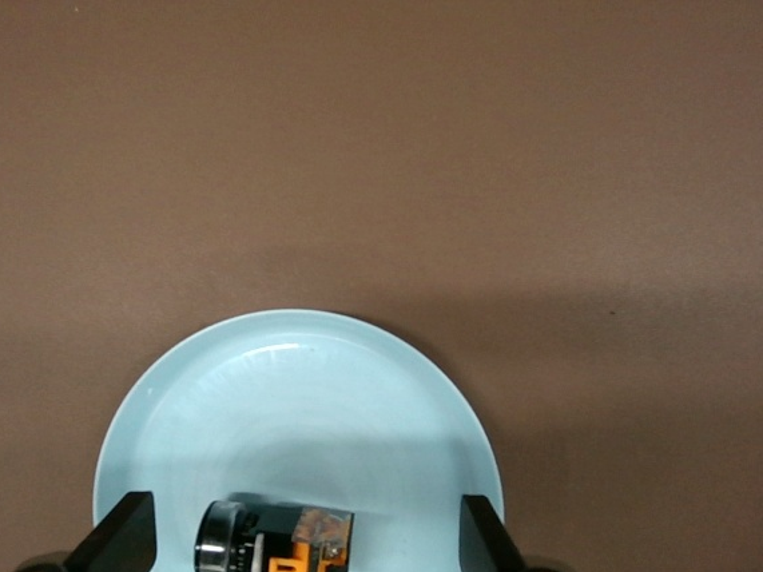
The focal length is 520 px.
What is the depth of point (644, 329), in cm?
23.9
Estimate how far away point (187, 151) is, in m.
0.250
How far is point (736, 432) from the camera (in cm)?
23.8
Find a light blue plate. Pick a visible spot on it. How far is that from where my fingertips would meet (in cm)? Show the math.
Where the fingertips would meet: at (307, 522), depth ~ 16.4 cm
Light blue plate: at (298, 406), depth ~ 24.6 cm
Ahead = object depth - fingertip depth = 24.6 - 16.4 = 8.2 cm
Right of the fingertips ~ -0.9 cm
Down from the fingertips ~ -2.4 cm
Straight-line distance = sqrt(ahead**2 + right**2 + down**2) = sqrt(8.2**2 + (-0.9)**2 + (-2.4)**2) = 8.6 cm
